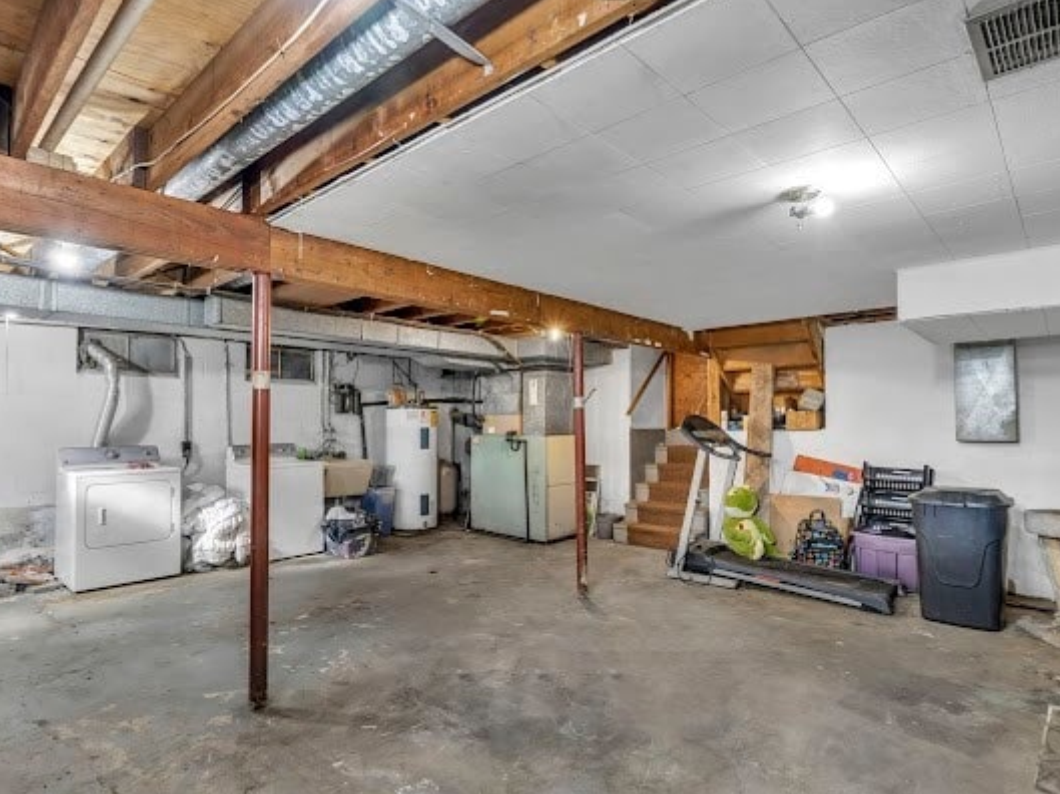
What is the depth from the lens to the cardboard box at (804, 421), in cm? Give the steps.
Edge pixels: (785, 420), (823, 420)
Real size across the view ≈ 36.6 cm
Apparent size = 823 − 785 = 38 px
Focal length ≈ 590 px
Depth = focal length × real size ÷ apparent size = 590 × 36.6 ÷ 38 = 568.3 cm
